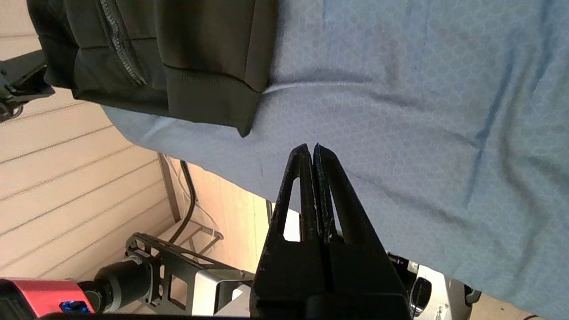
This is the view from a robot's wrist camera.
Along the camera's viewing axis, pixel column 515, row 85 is 180 millimeters out.
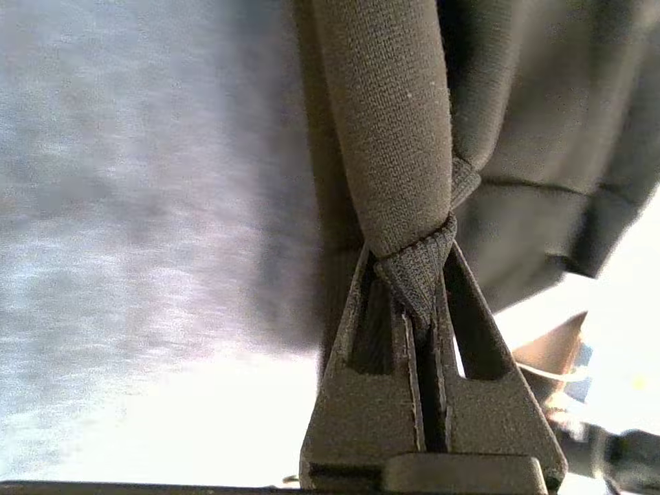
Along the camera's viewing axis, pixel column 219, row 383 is 146 millimeters out.
